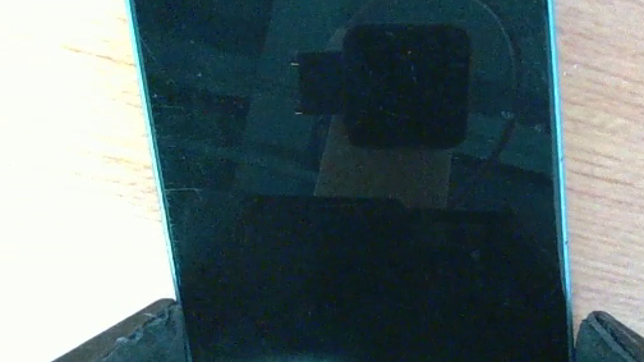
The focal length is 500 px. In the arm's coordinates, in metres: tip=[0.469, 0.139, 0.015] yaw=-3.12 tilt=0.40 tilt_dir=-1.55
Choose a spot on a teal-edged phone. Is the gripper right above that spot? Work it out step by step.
Teal-edged phone: pixel (364, 170)
Where the gripper would land: (384, 325)
Error right in the image ~ -0.003 m
Error up in the image ~ 0.030 m
Image right, in the arm's axes = (cos(yaw), sin(yaw)) = (cos(-3.12), sin(-3.12)) = (-1.000, -0.022)
Image up, in the arm's axes = (-sin(yaw), cos(yaw)) = (0.022, -1.000)
Move = error right * image right + error up * image up = -0.003 * (-1.000, -0.022) + 0.030 * (0.022, -1.000) = (0.004, -0.030) m
New position = tip + move = (0.469, 0.139) + (0.004, -0.030) = (0.473, 0.109) m
Length of the move = sqrt(0.004**2 + (-0.030)**2) = 0.030 m
Lined up (within 0.02 m)? 0.030 >= 0.02, so no
